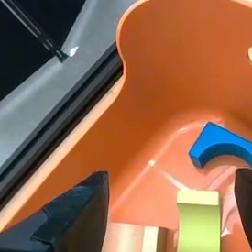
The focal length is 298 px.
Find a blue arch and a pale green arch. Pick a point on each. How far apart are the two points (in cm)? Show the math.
Blue arch: pixel (236, 152), depth ≈ 21.8 cm
Pale green arch: pixel (199, 239), depth ≈ 20.1 cm
Difference across the image ≈ 6.6 cm
Depth difference = 21.8 − 20.1 = 1.7 cm
Straight-line distance = √(difference across the image² + depth difference²) = √(6.6² + 1.7²) = 6.8 cm
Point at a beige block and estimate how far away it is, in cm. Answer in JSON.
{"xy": [135, 244], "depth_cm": 20.9}
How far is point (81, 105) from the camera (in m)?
0.28
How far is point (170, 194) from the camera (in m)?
0.23
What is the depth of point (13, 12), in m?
1.16
